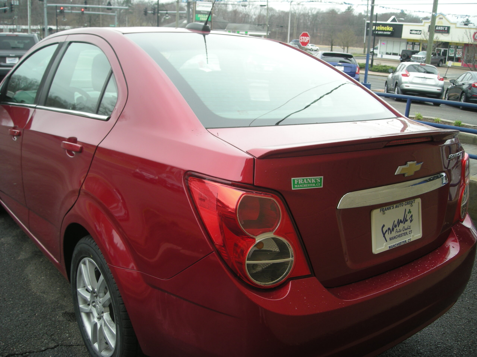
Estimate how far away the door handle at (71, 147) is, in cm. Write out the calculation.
Edge pixels: (60, 144), (82, 149)
True size ≈ 9.1 cm
Apparent size = √((82 - 60)² + (149 - 144)²) = 23 px
Focal length ≈ 480 px
Distance from the camera = focal length × true size / apparent size = 480 × 9.1 / 23 = 189.9 cm
